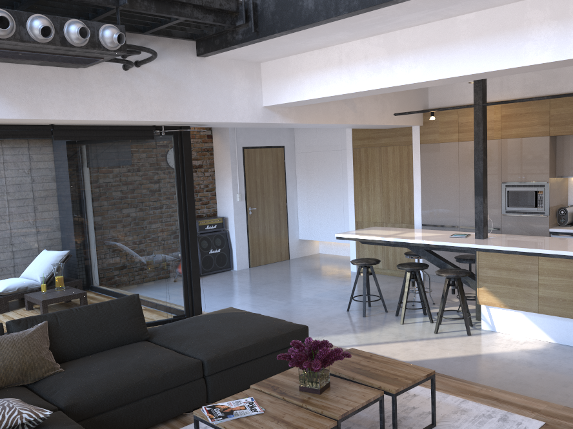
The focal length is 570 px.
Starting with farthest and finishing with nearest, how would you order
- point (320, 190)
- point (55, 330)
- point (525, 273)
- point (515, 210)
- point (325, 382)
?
1. point (320, 190)
2. point (515, 210)
3. point (525, 273)
4. point (55, 330)
5. point (325, 382)

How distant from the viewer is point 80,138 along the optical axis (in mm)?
5156

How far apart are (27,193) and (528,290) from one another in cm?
483

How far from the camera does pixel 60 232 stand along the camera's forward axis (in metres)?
5.51

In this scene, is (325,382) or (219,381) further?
(219,381)

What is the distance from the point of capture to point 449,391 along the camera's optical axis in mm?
3932

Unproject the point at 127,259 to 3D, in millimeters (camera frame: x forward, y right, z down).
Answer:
(5812, -1620, 457)

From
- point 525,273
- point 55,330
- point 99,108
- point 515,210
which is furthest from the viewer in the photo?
point 515,210

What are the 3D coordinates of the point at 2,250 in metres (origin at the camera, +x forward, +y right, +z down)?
(5.29, -2.63, 0.34)

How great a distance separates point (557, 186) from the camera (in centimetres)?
714

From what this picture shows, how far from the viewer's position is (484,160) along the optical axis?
6070 mm

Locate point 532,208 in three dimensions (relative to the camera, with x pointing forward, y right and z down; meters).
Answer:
(7.14, 3.06, -0.08)

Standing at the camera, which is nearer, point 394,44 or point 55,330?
point 55,330

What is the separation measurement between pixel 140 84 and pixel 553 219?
5176 mm

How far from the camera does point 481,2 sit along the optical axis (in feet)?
13.2

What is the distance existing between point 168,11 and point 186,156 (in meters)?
1.83

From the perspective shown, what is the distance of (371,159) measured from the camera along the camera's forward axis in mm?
8841

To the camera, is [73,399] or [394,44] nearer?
[73,399]

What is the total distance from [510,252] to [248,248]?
5.32 metres

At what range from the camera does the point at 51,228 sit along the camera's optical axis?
5.47m

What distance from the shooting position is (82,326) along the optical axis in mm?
3937

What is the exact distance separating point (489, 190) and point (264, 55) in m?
3.67

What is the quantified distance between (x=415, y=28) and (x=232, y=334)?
9.27 ft
